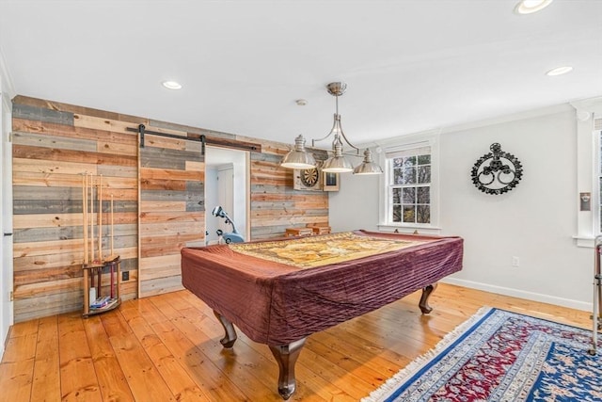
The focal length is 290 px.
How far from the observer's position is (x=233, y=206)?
20.9 ft

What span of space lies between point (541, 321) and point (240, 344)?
2.93 metres

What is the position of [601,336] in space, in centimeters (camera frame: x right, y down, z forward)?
(258, 116, 245)

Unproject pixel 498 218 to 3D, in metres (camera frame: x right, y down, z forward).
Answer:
(2.59, 0.23, 3.76)

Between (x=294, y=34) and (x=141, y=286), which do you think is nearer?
(x=294, y=34)

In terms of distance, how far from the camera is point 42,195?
300 centimetres

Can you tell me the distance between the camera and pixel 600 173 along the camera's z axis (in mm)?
3102

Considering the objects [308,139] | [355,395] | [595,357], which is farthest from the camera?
[308,139]

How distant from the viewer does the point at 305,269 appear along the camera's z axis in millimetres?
1668

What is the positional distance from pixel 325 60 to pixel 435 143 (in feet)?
9.25

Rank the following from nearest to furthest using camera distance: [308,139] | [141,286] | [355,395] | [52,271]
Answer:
[355,395] → [52,271] → [141,286] → [308,139]

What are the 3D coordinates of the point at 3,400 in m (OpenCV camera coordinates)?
(-1.81, 1.21, 1.74)

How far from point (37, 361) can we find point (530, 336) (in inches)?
159

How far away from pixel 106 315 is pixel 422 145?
15.5 feet

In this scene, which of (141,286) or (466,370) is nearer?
(466,370)

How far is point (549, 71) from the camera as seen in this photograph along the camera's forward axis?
2398 millimetres

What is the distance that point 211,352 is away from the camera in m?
2.30

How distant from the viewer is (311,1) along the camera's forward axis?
1.55 metres

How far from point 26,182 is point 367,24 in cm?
353

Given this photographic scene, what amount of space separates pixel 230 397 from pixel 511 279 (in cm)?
364

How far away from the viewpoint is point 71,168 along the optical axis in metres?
3.17

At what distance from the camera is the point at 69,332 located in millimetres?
2652
